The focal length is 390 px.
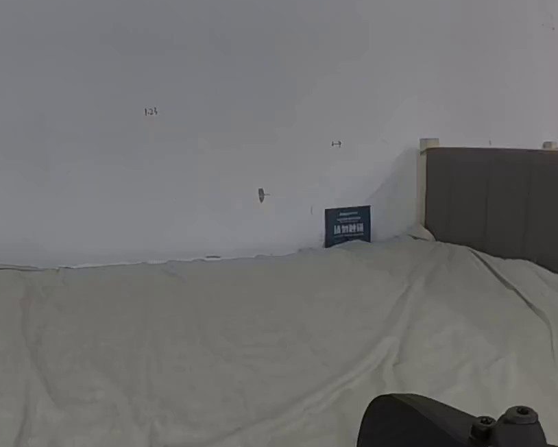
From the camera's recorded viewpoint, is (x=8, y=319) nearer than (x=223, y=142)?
Yes

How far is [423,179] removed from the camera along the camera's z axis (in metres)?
1.332

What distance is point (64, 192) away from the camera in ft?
3.518

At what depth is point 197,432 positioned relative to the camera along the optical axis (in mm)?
410

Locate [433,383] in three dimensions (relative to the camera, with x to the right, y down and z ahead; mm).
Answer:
(232, 220, 516)

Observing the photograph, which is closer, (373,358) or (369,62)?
(373,358)

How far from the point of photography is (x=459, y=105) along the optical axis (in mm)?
1437

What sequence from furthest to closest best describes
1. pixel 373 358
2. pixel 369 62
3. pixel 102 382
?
pixel 369 62
pixel 373 358
pixel 102 382

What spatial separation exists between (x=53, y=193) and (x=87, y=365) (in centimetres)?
75.6

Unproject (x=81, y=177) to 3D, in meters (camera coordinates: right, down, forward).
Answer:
(-0.598, -0.142, 1.081)

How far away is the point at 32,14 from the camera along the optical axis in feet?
3.081

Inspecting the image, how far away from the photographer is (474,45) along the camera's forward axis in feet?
4.686

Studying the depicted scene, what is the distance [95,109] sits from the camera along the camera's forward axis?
106.1 centimetres

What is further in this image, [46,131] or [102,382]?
[46,131]

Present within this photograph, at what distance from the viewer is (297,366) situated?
56.9 centimetres

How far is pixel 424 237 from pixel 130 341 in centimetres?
101.5

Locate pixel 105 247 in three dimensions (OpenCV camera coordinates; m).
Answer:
(-0.539, 0.082, 1.138)

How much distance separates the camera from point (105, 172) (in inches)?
43.38

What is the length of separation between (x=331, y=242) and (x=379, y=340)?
727 millimetres

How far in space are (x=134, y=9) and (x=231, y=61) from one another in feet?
1.156

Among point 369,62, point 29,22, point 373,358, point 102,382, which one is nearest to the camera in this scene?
point 102,382

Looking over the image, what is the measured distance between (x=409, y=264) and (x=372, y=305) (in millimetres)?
293

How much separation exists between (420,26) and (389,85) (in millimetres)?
292
